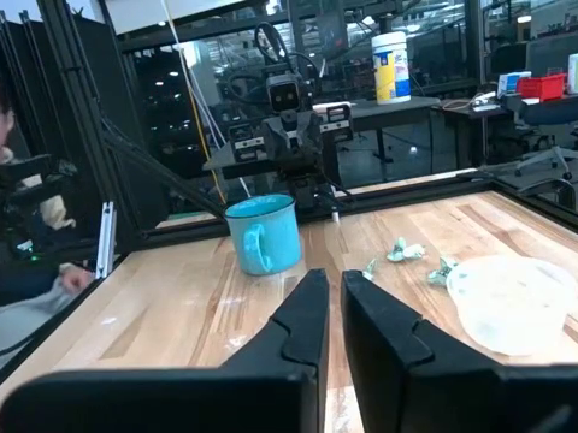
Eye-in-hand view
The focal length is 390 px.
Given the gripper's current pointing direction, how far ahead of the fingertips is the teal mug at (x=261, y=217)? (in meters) 0.405 meters more.
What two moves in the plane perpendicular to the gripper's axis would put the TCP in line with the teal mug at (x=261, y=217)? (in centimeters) Move the gripper 6.6 centimeters left and 13.1 centimeters down.
